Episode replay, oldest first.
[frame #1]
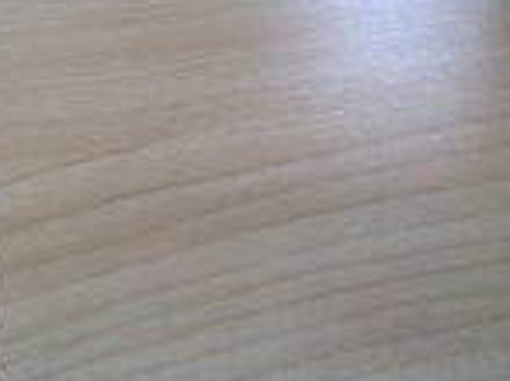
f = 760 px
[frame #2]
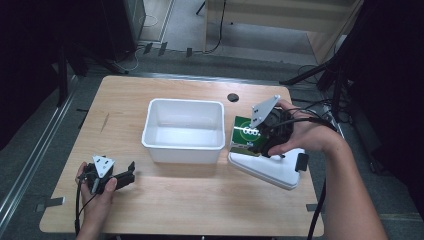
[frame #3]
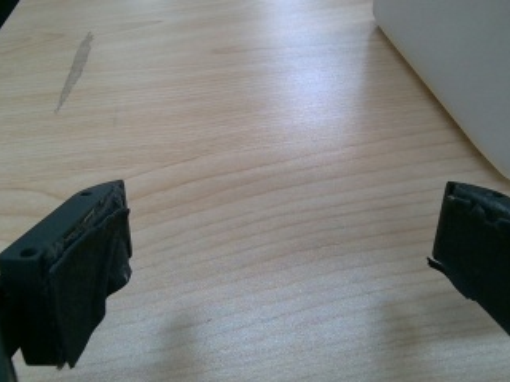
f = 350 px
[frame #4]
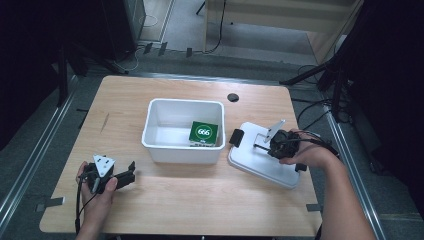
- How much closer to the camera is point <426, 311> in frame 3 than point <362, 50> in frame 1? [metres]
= 0.069
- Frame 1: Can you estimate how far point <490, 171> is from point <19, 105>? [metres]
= 0.107
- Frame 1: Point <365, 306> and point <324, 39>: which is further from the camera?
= point <324, 39>
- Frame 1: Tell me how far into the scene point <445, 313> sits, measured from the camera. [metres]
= 0.133
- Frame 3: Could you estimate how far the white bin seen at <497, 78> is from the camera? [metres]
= 0.132
